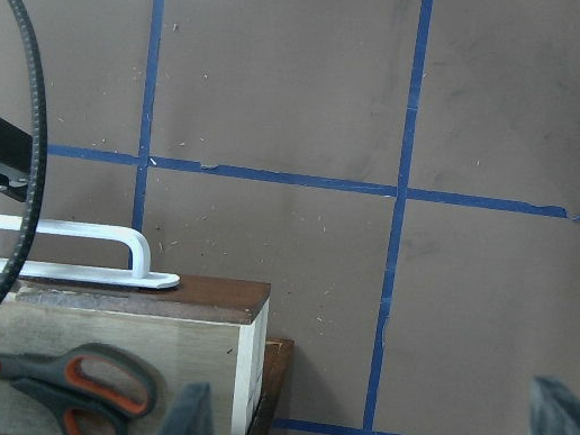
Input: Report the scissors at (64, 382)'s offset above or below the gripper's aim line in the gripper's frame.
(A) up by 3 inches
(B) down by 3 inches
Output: B
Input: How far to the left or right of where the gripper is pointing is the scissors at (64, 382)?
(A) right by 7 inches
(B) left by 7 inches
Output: B
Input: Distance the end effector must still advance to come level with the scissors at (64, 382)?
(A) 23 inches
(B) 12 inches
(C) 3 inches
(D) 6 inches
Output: D
